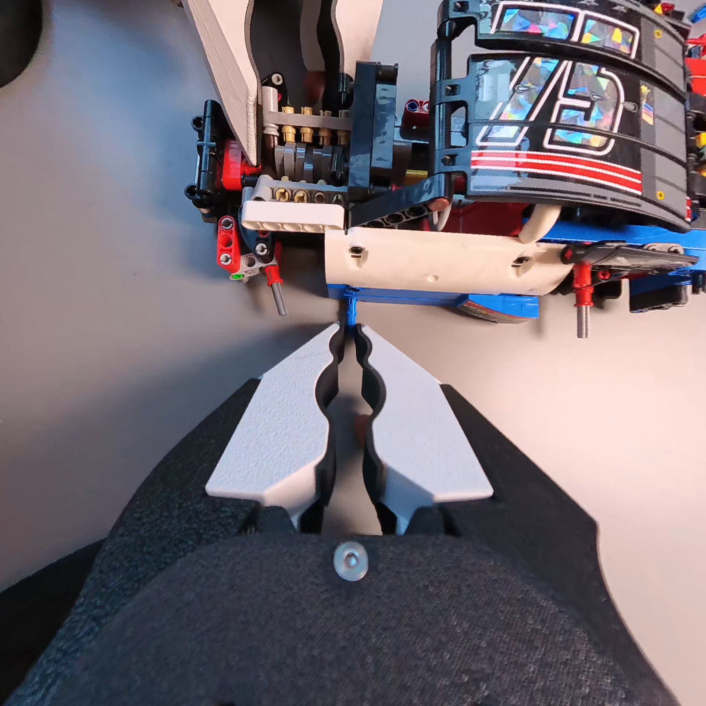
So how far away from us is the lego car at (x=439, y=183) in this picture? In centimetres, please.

~9.4cm

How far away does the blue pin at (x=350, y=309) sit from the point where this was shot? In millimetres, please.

~147mm

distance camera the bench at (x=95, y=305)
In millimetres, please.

~151mm

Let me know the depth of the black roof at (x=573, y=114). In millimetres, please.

~91mm

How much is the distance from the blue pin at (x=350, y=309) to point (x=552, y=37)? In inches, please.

~4.4in

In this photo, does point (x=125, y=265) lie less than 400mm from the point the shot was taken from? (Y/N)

Y

